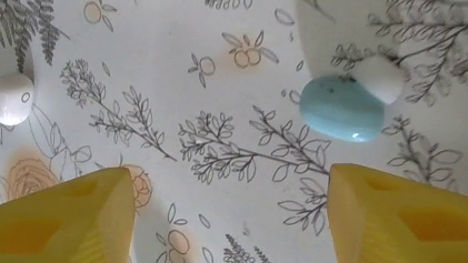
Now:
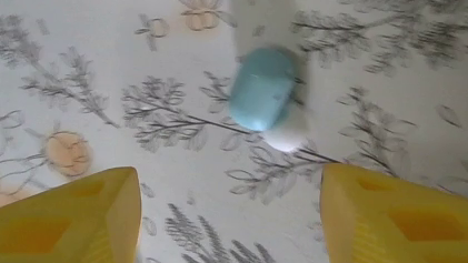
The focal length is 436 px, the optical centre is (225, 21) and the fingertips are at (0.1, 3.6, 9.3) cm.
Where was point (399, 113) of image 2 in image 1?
[444, 143]
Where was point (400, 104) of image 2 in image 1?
[445, 134]
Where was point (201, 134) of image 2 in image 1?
[252, 166]
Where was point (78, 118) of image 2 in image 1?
[139, 152]
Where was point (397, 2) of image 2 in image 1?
[432, 32]
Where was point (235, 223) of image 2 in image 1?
[288, 254]
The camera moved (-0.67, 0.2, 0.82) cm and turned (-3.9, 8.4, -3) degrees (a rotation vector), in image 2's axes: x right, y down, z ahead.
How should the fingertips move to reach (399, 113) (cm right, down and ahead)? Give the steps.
In image 1: (444, 143)
Lens distortion: small
Without the rotation = (444, 143) rotated by (3.9, -8.4, 3) degrees = (361, 114)
Shift in x = 361 - 399 = -38 px
Pixels from centre = 361 - 225 = 136 px
Depth = (focal length * move right - pixels from centre * move ahead) / shift = (436 * (-0.67) - 136 * 0.82) / (-38) = (-292.12 - 111.52) / (-38) = -403.64 / (-38) = 10.6 cm
Right of the camera = (x - centre x) * depth / focal length = (399 - 225) * 10.6 / 436 = 4.2 cm
Down from the camera = (y - centre y) * depth / focal length = (113 - 21) * 10.6 / 436 = 2.2 cm
Offset = (right, down, depth) - fingertips = (4.2, 2.2, 10.6) - (0.1, 3.6, 9.3) = (4.1, -1.4, 1.3) cm
Between the fingers? no
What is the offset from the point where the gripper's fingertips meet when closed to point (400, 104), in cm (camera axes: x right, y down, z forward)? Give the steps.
In image 1: (445, 134)
Lens distortion: small
Without the rotation = (445, 134) rotated by (3.9, -8.4, 3) degrees = (362, 106)
Shift in x = 362 - 400 = -38 px
Pixels from centre = 362 - 225 = 137 px
Depth = (focal length * move right - pixels from centre * move ahead) / shift = (436 * (-0.67) - 137 * 0.82) / (-38) = (-292.12 - 112.34) / (-38) = -404.46 / (-38) = 10.6 cm
Right of the camera = (x - centre x) * depth / focal length = (400 - 225) * 10.6 / 436 = 4.3 cm
Down from the camera = (y - centre y) * depth / focal length = (104 - 21) * 10.6 / 436 = 2.0 cm
Offset = (right, down, depth) - fingertips = (4.3, 2.0, 10.6) - (0.1, 3.6, 9.3) = (4.2, -1.6, 1.3) cm
Between the fingers? no
